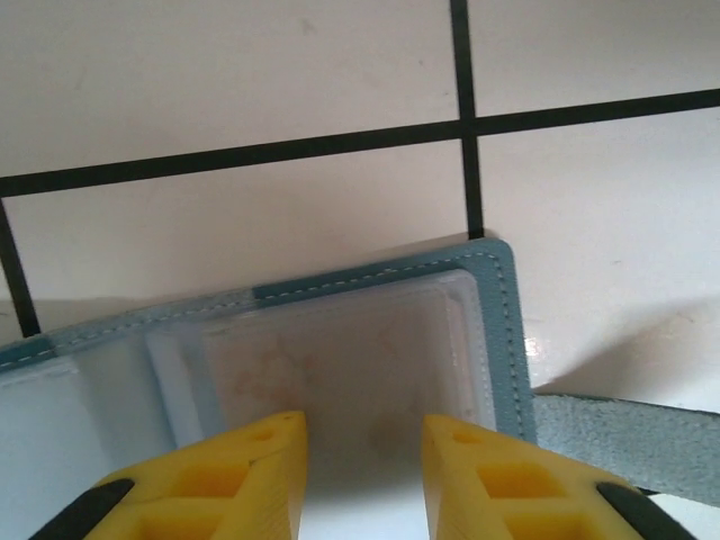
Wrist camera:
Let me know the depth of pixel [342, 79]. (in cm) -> Estimated at 9.2 cm.
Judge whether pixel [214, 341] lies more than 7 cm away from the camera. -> yes
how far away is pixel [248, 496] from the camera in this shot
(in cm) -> 6.0 cm.
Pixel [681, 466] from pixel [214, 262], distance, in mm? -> I get 111 mm.
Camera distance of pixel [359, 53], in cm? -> Its depth is about 9.1 cm.
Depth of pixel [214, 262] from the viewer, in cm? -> Estimated at 9.6 cm.
